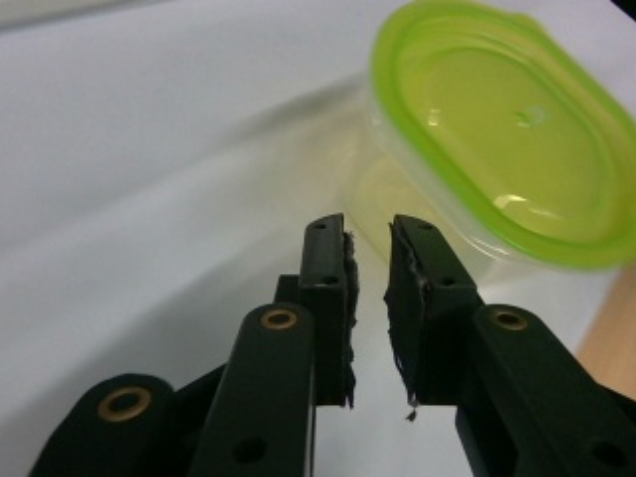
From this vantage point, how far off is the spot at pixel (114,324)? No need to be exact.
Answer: 0.12 m or so.
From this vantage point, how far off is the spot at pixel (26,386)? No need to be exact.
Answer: 0.11 m or so.
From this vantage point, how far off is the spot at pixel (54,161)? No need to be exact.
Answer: 0.14 m or so.
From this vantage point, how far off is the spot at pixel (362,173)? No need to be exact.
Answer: 0.18 m or so.
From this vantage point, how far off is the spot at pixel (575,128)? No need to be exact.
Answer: 0.14 m or so.
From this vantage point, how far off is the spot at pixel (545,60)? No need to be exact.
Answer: 0.15 m or so.
